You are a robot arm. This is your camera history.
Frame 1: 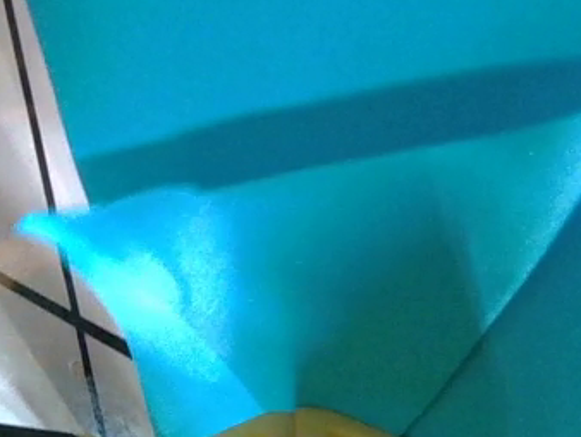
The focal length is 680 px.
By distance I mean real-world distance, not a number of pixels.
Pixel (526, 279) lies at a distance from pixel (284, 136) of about 31 millimeters.
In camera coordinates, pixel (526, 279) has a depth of 63 millimeters.
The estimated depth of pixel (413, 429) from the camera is 79 millimeters.
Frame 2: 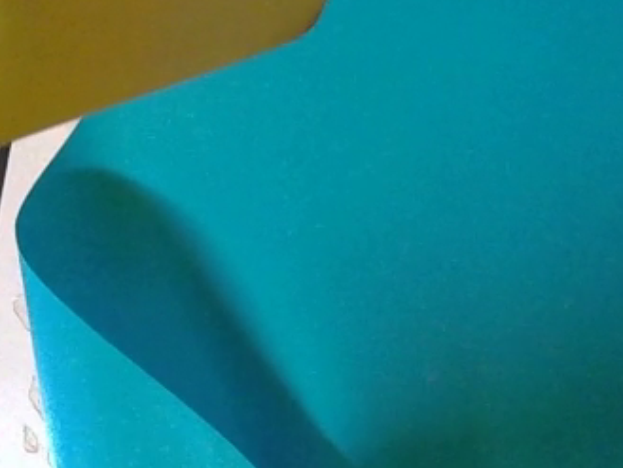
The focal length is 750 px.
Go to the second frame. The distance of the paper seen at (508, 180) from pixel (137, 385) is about 63 millimeters.
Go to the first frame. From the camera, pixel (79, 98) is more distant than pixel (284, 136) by 33 millimeters.
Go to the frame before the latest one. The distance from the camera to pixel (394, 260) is 73 millimeters.
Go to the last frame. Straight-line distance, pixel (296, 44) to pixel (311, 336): 38 millimeters.
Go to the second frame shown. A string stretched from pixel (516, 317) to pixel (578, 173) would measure 17 millimeters.
